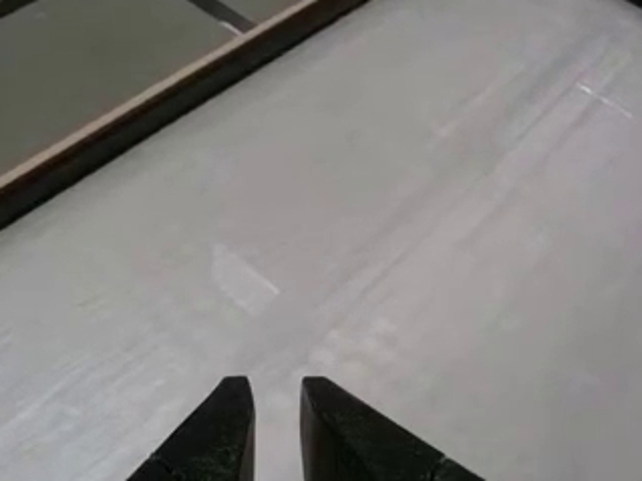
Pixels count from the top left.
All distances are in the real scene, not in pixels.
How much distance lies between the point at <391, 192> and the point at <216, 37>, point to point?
roughly 1.714 m
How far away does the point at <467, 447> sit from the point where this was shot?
Its depth is about 0.428 m.
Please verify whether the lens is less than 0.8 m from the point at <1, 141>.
no
